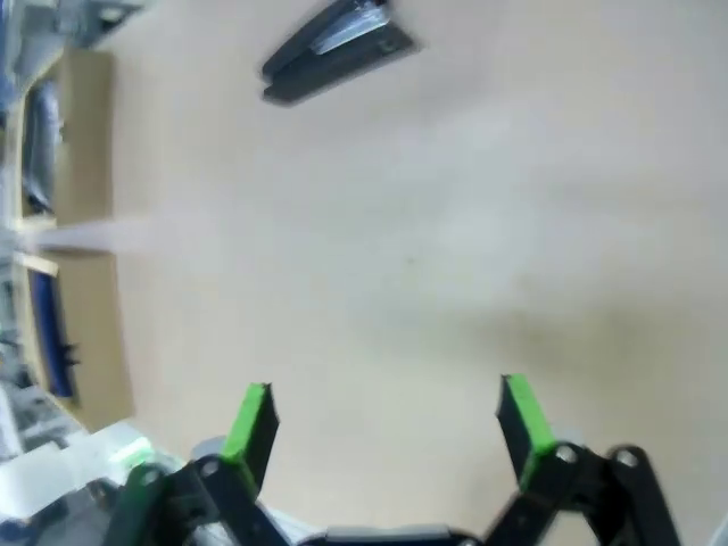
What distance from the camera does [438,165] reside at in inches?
10.50

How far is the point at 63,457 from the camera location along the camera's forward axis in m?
0.59

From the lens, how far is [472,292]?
10.65 inches

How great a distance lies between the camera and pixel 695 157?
187 mm

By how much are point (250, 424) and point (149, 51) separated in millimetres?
480

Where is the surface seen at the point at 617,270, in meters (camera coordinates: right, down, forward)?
(0.158, -0.007, 0.224)

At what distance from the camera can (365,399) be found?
0.32 metres

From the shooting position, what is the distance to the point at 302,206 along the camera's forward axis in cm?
32.3

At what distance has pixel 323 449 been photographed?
0.35 metres

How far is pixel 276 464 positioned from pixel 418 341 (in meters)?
0.22

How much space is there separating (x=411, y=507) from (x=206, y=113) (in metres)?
0.42

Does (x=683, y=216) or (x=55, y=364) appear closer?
(x=683, y=216)

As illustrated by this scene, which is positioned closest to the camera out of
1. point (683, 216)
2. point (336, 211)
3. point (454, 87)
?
point (683, 216)

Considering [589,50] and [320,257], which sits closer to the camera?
[589,50]

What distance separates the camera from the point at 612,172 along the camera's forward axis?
215 mm

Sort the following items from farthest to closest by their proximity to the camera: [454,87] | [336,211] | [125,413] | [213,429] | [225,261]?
[125,413]
[213,429]
[225,261]
[336,211]
[454,87]

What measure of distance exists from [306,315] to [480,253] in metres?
0.15

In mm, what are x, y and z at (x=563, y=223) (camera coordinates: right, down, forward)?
(125, -36, 236)

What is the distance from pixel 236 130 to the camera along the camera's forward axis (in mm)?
343

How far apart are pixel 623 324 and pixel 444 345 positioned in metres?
0.13

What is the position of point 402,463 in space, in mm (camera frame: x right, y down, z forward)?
(31, 153, 318)

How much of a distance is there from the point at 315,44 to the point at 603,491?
0.31m

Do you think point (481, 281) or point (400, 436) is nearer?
point (481, 281)
